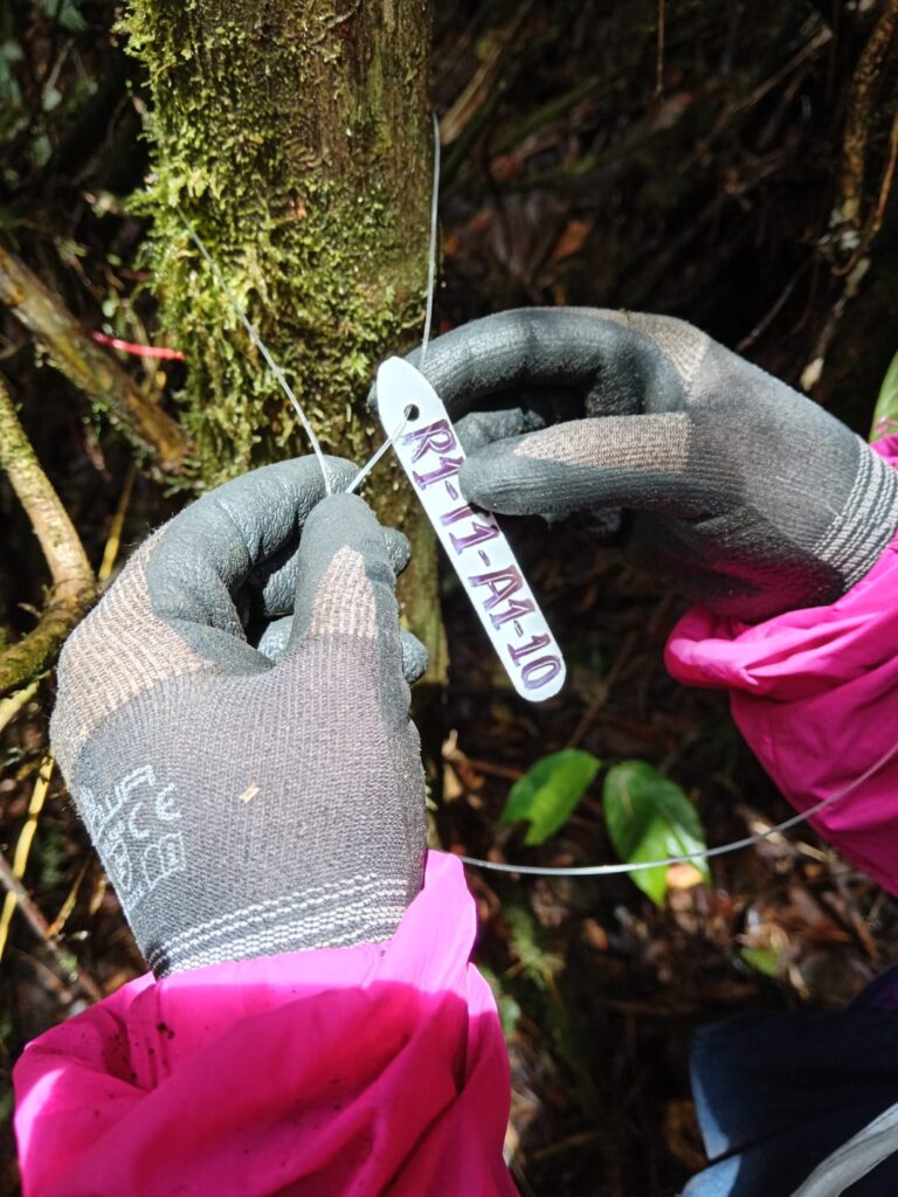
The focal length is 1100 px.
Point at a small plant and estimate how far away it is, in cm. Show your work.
Position in the image: (626, 811)
Opposite edges: (522, 779), (704, 848)
Apparent span = √((704 - 522)² + (848 - 779)²) = 195 px
True span ≈ 8.9 cm
Depth = focal length · true span / apparent span = 1100 · 8.9 / 195 = 50.2 cm
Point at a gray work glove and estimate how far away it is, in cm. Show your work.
Position in the image: (251, 731)
Opposite edges: (241, 956), (266, 468)
Apparent span = √((266 - 241)² + (956 - 468)²) = 489 px
True span ≈ 13.1 cm
Depth = focal length · true span / apparent span = 1100 · 13.1 / 489 = 29.5 cm
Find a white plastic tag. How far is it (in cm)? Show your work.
Position in the image: (468, 531)
Opposite edges: (385, 362), (550, 696)
Apparent span = √((550 - 385)² + (696 - 362)²) = 373 px
True span ≈ 11.7 cm
Depth = focal length · true span / apparent span = 1100 · 11.7 / 373 = 34.5 cm
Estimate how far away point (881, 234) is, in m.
0.482
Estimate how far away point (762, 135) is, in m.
0.557
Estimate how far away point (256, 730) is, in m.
0.293
